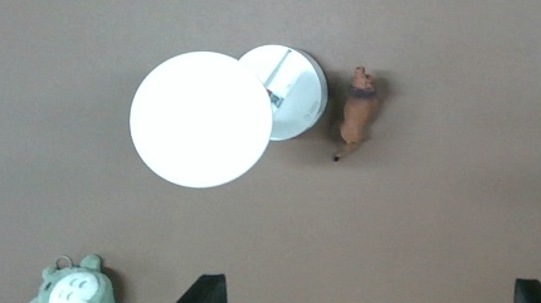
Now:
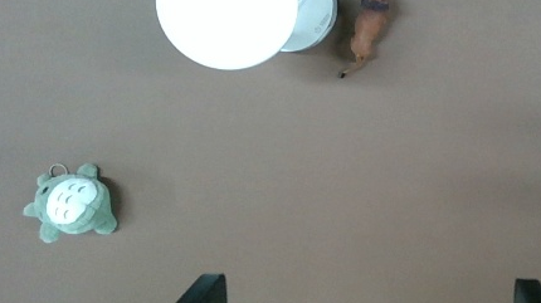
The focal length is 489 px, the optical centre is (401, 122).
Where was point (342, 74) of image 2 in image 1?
[336, 158]
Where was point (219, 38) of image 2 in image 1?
[193, 156]
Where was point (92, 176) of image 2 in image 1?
[94, 269]
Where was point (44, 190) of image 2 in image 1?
[47, 286]
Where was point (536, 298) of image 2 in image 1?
on the gripper
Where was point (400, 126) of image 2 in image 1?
[398, 206]
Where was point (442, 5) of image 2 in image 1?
[433, 83]
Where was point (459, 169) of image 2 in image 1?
[461, 247]
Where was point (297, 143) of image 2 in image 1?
[295, 228]
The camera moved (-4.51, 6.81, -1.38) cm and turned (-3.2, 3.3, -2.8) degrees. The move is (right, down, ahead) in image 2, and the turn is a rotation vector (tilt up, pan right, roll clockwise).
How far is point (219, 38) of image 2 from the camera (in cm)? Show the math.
Match in image 1: (193, 156)
Lens distortion: small
Without the rotation = (193, 156) rotated by (3.2, -3.3, 2.8) degrees = (158, 118)
Parallax in y = 118 - 38 = 80 px
Pixels from centre = 118 - 122 = -4 px
Depth = (focal length · move down - pixels from centre · move ahead) / parallax = (489 · 6.81 - (-4) · (-1.38)) / 80 = (3330.09 - 5.52) / 80 = 3324.57 / 80 = 41.6 cm
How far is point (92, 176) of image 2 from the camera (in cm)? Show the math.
Match in image 1: (94, 269)
Lens distortion: small
Without the rotation = (94, 269) rotated by (3.2, -3.3, 2.8) degrees = (52, 229)
Parallax in y = 229 - 176 = 53 px
Pixels from centre = 229 - 122 = 107 px
Depth = (focal length · move down - pixels from centre · move ahead) / parallax = (489 · 6.81 - 107 · (-1.38)) / 53 = (3330.09 - (-147.66)) / 53 = 3477.75 / 53 = 65.6 cm
